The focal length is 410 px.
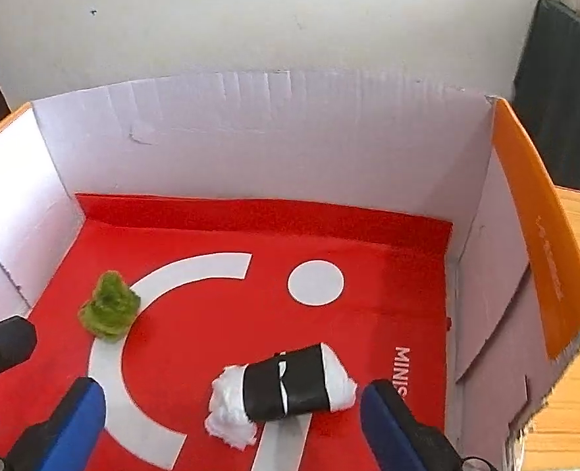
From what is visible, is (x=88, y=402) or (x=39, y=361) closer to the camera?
(x=88, y=402)

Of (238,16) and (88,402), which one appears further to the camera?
(238,16)

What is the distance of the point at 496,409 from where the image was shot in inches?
5.32

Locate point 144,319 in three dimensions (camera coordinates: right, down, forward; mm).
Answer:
(-85, 48, 224)

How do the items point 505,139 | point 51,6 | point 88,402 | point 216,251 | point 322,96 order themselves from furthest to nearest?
point 51,6 → point 216,251 → point 322,96 → point 505,139 → point 88,402

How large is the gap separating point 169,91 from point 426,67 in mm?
1269

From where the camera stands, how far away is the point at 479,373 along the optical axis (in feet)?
0.538

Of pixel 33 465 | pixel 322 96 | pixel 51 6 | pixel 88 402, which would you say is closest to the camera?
pixel 33 465

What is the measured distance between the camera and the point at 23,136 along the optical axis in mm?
221

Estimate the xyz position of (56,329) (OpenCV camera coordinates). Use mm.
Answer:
(-145, 57, 220)

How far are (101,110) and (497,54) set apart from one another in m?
1.373

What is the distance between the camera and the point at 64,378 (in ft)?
0.640

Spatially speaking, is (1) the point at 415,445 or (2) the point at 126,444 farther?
(2) the point at 126,444

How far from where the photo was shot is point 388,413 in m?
0.088

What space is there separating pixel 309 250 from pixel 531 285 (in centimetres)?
14.8

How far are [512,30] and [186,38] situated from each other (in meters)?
1.109

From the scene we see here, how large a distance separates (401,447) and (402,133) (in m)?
0.161

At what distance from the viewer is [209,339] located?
0.699ft

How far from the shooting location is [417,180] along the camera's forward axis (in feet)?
0.713

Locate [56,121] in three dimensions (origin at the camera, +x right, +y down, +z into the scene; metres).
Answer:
(-0.153, -0.082, 0.235)

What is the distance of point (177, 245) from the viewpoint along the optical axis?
26.5cm

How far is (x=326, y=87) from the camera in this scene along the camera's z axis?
19.9 cm

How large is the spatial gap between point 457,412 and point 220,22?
4.412ft
